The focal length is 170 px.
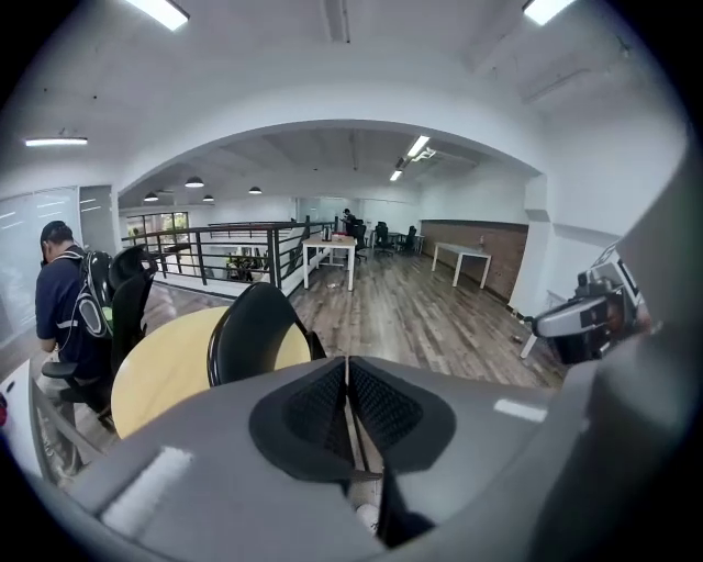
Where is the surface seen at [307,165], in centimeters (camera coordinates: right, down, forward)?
(-145.9, -415.3, 544.8)

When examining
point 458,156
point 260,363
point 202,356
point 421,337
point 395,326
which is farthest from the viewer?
point 458,156

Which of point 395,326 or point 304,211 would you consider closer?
point 395,326

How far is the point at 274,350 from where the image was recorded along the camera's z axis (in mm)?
387

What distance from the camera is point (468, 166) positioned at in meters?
3.160

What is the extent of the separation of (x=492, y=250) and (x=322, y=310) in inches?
135.93

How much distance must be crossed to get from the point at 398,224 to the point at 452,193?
86.10 inches

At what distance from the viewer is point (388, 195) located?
5675mm

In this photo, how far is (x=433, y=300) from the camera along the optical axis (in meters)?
2.417

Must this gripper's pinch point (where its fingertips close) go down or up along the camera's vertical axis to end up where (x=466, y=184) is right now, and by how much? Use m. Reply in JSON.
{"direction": "up", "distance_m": 2.375}

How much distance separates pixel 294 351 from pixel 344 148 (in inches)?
229.01

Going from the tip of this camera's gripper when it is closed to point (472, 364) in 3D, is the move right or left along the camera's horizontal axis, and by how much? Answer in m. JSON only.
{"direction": "right", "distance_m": 1.123}

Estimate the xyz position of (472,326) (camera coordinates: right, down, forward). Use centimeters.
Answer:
(158.0, 63.6, 171.9)

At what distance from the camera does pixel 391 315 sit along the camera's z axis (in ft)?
6.455

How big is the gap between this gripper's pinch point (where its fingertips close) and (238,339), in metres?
0.256

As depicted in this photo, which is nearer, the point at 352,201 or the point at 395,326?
the point at 395,326

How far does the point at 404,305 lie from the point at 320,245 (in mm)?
1474

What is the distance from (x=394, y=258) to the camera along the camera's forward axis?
5292mm

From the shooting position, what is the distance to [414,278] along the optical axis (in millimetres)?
3436

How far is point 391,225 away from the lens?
19.285 ft

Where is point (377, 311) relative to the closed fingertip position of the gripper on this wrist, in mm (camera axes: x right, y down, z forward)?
(389, 400, 1945)

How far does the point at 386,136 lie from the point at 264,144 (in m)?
3.576

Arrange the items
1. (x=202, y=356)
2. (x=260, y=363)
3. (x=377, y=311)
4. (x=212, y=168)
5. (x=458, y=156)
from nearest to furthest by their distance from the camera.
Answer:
(x=260, y=363), (x=202, y=356), (x=377, y=311), (x=458, y=156), (x=212, y=168)

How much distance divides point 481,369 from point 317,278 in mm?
2738

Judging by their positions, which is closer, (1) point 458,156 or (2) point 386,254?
(1) point 458,156

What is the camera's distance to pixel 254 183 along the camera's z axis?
5551 mm

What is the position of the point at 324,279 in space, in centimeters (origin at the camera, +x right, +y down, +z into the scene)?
(-39.7, 6.8, 303.5)
